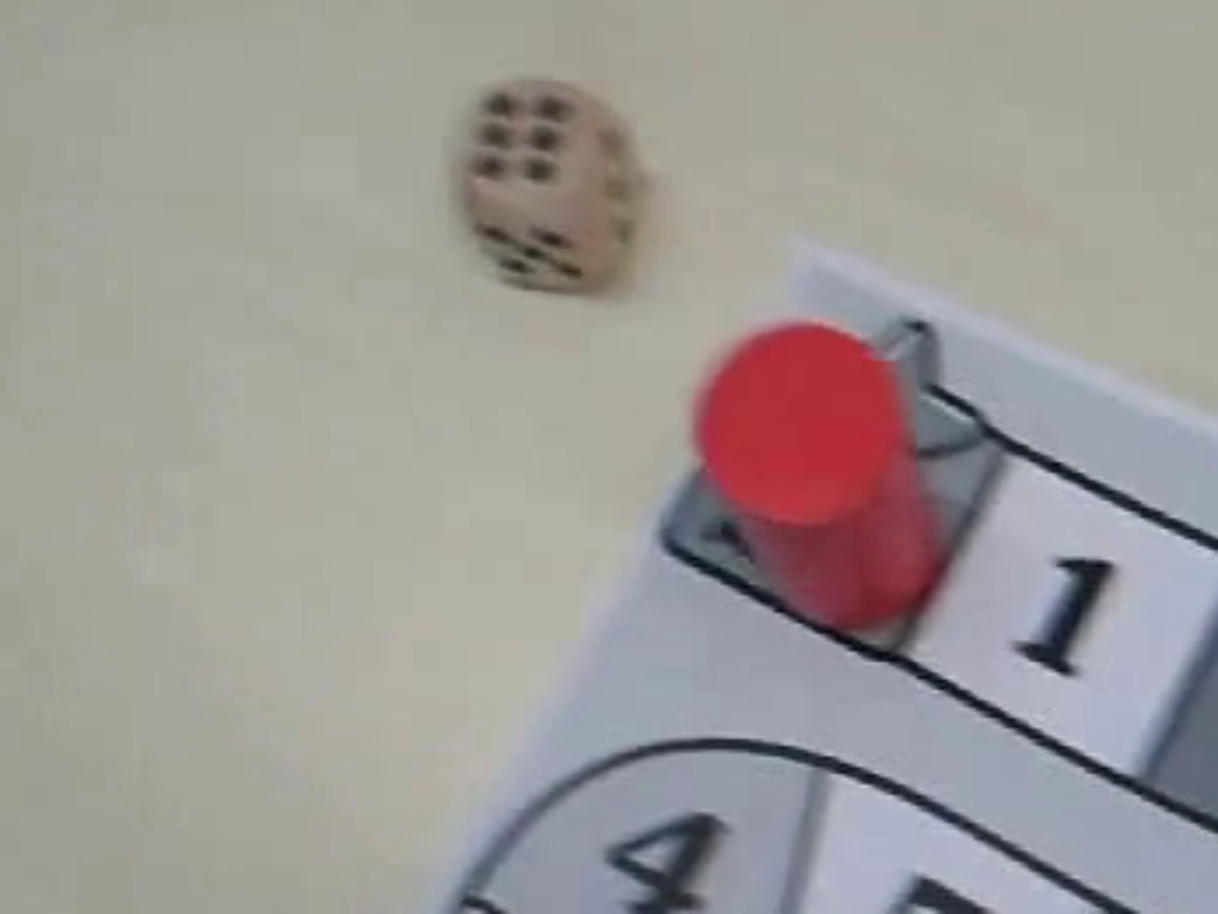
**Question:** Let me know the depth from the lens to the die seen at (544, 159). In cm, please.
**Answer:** Looks like 32.2 centimeters.

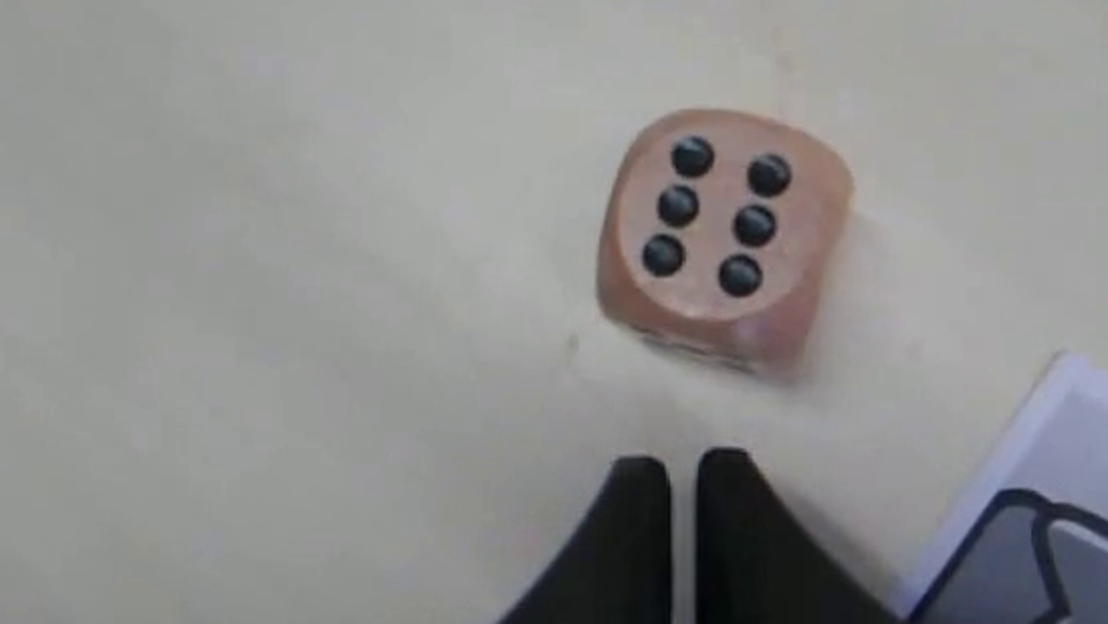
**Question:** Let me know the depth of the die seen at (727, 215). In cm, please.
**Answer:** Looks like 12.3 centimeters.

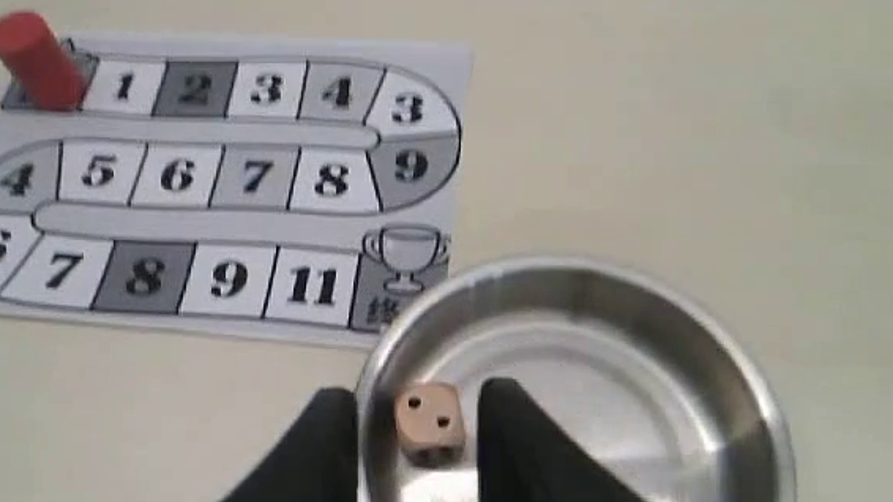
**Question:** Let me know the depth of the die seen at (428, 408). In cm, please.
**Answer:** Looks like 34.6 centimeters.

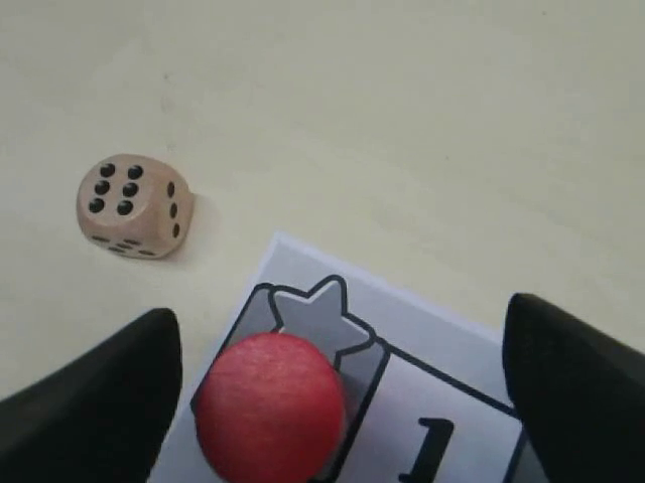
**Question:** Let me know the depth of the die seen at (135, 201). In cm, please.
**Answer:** Looks like 16.4 centimeters.

